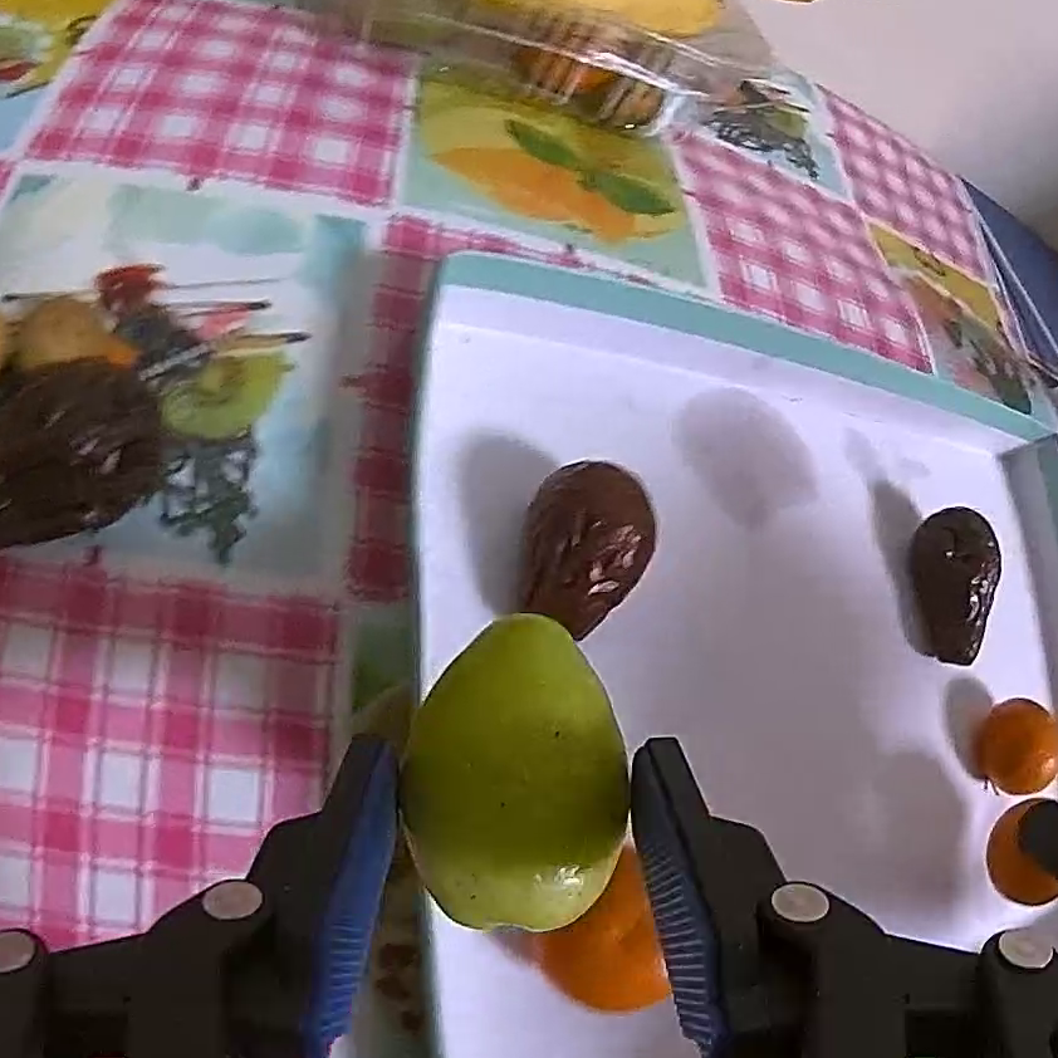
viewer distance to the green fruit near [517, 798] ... 4.1 in.
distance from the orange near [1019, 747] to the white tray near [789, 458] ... 5.4 in.
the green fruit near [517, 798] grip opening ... 1.3 in.
